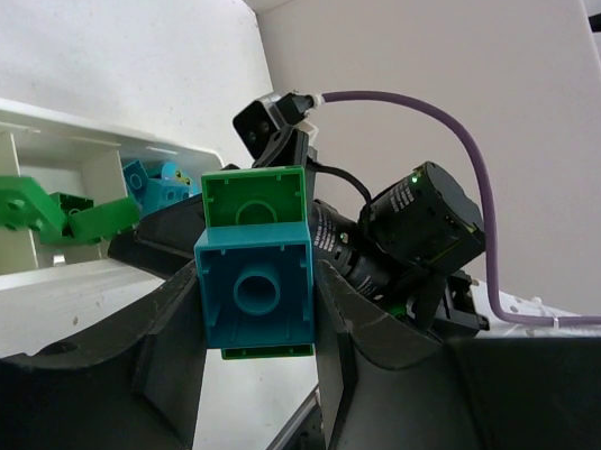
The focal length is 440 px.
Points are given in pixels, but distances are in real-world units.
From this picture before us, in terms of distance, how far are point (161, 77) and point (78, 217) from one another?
260 mm

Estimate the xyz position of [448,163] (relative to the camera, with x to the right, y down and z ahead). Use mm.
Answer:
(264, -111, 791)

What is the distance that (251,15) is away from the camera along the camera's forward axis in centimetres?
83.2

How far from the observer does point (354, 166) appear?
0.851m

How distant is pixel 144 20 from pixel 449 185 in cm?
38.5

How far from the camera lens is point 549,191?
0.746m

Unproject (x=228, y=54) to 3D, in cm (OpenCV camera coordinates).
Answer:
(-11.4, -26.9, 68.2)

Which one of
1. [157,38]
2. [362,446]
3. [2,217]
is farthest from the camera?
[157,38]

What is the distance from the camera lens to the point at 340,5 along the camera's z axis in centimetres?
85.2

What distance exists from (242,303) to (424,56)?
795mm

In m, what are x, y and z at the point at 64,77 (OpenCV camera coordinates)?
(-0.193, -0.120, 0.348)

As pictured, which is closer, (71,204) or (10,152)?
(10,152)

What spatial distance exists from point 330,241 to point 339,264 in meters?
0.018

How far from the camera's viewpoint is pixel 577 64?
72.8 cm

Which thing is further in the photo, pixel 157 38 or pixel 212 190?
pixel 157 38

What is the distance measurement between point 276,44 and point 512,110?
0.470 meters

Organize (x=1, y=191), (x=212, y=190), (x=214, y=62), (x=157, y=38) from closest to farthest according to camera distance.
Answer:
1. (x=212, y=190)
2. (x=1, y=191)
3. (x=157, y=38)
4. (x=214, y=62)

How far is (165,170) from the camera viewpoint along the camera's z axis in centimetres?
39.1

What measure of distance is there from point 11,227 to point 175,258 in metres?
0.092

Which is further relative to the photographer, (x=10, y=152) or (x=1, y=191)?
(x=10, y=152)

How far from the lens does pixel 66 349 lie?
0.071m

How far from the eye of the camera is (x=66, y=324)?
0.975ft

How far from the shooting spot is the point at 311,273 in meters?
0.124
